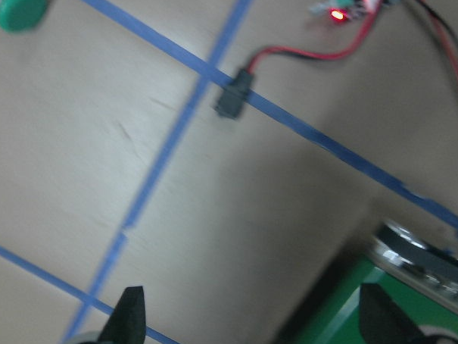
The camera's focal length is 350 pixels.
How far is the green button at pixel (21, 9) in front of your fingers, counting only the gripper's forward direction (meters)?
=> approximately 0.104 m
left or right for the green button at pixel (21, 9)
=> left
